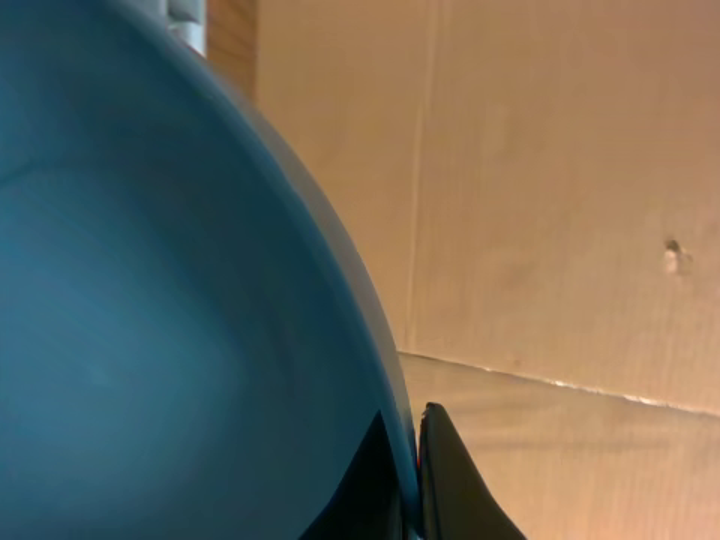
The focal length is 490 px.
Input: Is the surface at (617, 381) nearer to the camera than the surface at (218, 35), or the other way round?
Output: The surface at (617, 381)
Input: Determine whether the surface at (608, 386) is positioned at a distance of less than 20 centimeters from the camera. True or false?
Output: False
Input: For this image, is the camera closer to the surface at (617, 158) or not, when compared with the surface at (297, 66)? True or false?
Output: True
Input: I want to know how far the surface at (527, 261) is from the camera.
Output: 37.1 centimeters
